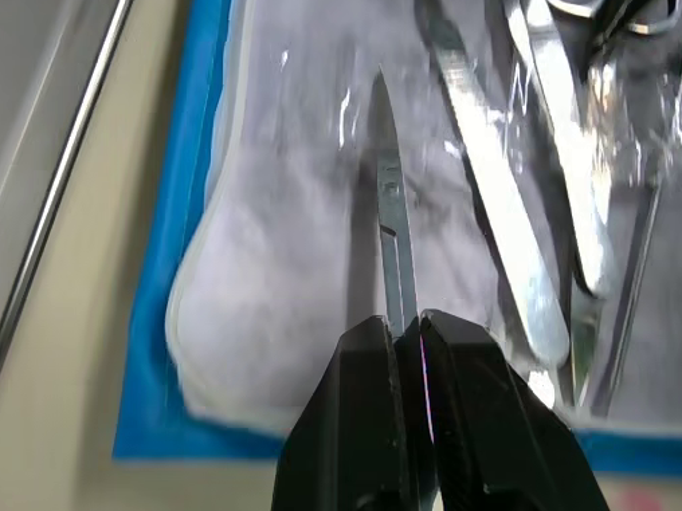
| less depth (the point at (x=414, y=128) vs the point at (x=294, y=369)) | the point at (x=294, y=369) |
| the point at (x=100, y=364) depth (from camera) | 132 millimeters |
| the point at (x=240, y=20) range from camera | 150 millimeters |
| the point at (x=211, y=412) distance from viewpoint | 108 millimeters |
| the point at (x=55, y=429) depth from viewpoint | 129 millimeters |
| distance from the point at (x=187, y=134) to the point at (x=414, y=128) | 59 millimeters |
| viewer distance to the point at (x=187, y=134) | 139 millimeters |
